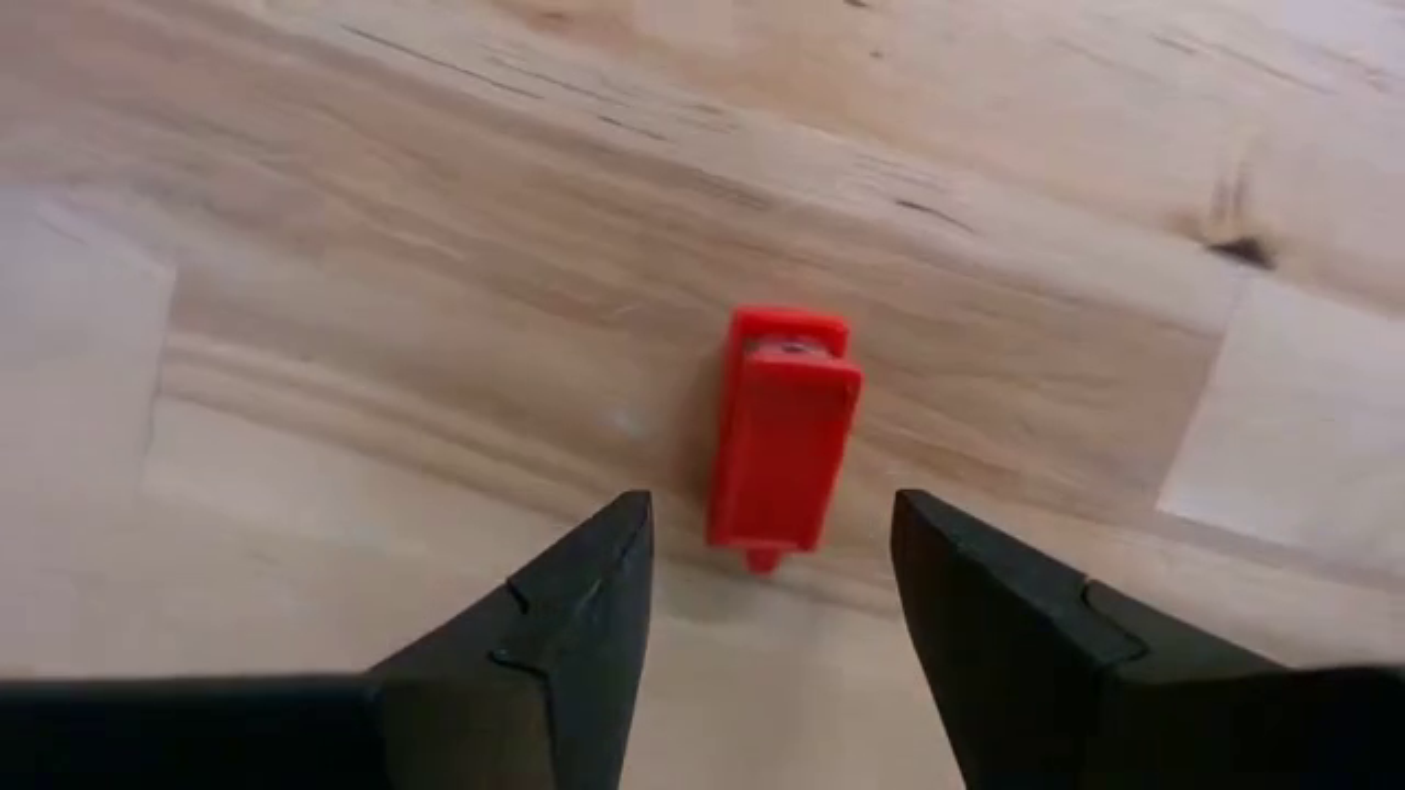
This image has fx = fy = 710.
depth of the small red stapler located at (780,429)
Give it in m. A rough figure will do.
0.11 meters
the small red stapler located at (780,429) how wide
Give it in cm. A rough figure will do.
2 centimeters
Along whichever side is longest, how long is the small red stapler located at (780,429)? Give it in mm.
47 millimeters
